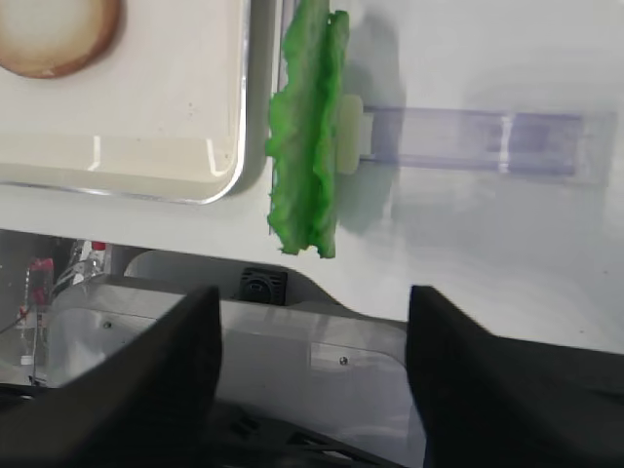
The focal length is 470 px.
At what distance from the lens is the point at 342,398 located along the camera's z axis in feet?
1.846

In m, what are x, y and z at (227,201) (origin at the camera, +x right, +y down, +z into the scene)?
(-0.057, -0.011, 0.310)

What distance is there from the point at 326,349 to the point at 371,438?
0.119 metres

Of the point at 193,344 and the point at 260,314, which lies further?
the point at 260,314

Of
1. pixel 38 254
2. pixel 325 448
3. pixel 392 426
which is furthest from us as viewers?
pixel 38 254

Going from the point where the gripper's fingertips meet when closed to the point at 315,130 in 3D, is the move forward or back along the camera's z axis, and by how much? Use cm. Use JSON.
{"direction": "forward", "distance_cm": 6.2}

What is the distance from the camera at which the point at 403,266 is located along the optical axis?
0.297 metres

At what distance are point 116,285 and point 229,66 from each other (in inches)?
16.37

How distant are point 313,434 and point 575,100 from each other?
40.1cm

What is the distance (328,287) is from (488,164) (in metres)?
0.124

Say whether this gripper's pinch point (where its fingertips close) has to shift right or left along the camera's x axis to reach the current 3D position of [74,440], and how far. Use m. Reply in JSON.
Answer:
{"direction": "left", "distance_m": 0.028}

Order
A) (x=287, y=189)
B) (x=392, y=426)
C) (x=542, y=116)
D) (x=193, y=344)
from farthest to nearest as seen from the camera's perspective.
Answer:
(x=392, y=426), (x=542, y=116), (x=287, y=189), (x=193, y=344)

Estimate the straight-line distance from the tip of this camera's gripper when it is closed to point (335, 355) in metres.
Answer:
0.455

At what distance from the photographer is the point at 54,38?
29.1 centimetres

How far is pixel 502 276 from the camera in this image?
28.6 cm

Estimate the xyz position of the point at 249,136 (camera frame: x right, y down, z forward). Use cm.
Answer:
(-4.1, -5.1, 29.8)

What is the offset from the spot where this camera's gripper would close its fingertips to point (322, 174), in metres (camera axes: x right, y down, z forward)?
(0.003, -0.043, 0.065)

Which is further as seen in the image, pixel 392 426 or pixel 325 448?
pixel 392 426

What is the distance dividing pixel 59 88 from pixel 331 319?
365 millimetres

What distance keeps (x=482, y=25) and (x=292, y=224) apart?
6.63 inches

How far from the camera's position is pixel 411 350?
11.6cm

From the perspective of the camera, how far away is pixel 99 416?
0.210 feet

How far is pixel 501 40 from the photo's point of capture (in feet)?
0.868

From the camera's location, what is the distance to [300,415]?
0.574m

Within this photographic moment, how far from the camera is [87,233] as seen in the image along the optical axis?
331 mm

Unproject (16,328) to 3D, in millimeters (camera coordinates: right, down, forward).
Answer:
(-576, 211, 925)

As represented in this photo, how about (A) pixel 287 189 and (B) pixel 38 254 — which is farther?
(B) pixel 38 254
